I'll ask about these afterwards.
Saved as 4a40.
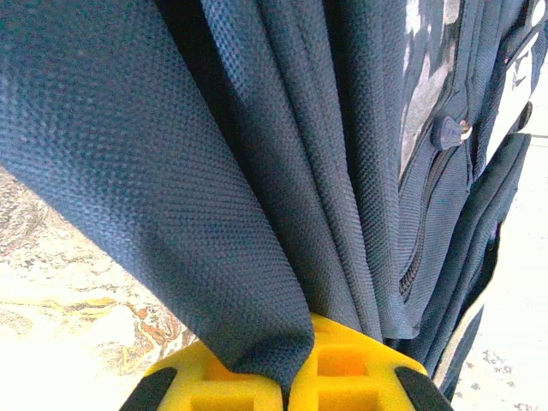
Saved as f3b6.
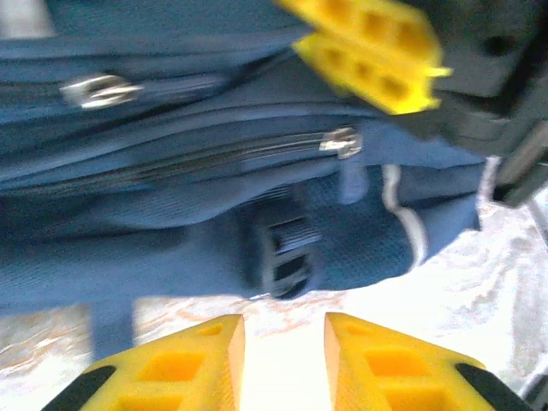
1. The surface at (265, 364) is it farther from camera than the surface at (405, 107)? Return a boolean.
True
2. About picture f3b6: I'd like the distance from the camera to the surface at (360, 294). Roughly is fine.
~32 centimetres
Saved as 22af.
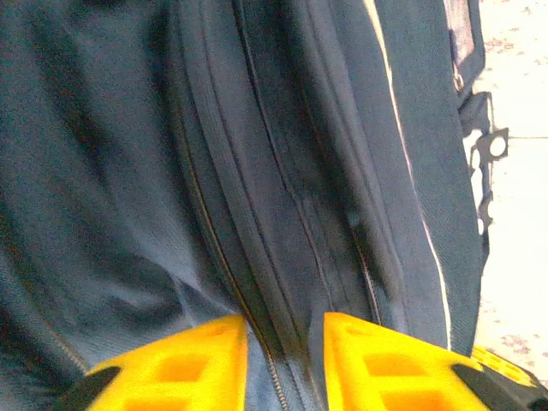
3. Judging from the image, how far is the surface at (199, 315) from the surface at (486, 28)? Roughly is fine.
~56 centimetres
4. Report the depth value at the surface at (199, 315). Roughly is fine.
~10 centimetres
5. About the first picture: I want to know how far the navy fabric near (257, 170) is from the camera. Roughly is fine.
~7 centimetres
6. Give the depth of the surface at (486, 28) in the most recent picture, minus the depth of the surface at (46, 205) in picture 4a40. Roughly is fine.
36 centimetres
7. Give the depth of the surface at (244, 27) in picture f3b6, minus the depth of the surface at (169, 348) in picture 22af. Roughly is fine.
3 centimetres
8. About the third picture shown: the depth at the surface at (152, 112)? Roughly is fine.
~9 centimetres
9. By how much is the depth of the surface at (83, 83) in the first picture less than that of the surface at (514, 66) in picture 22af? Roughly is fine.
48 centimetres
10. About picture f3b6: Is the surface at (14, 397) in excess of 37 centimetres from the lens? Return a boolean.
False
